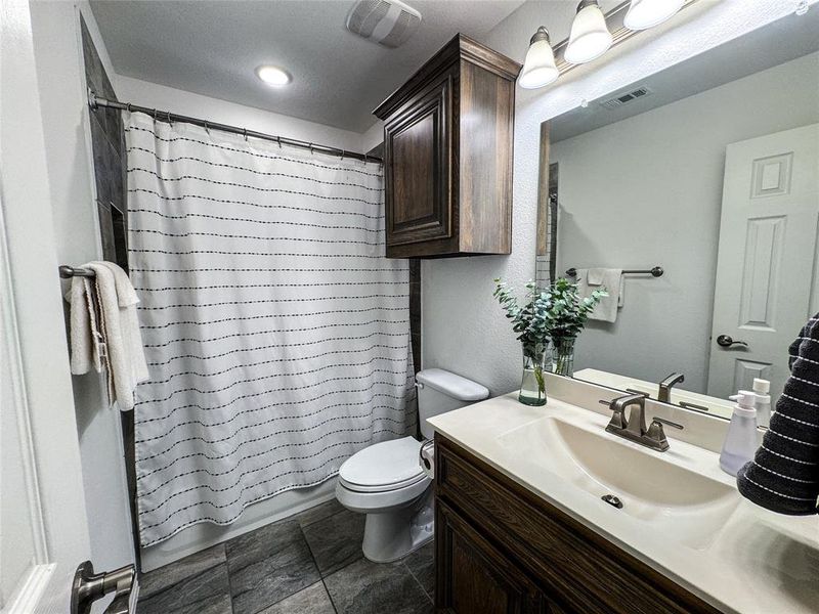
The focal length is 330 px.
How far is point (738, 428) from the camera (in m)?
0.76
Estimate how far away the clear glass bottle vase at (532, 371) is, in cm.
120.8
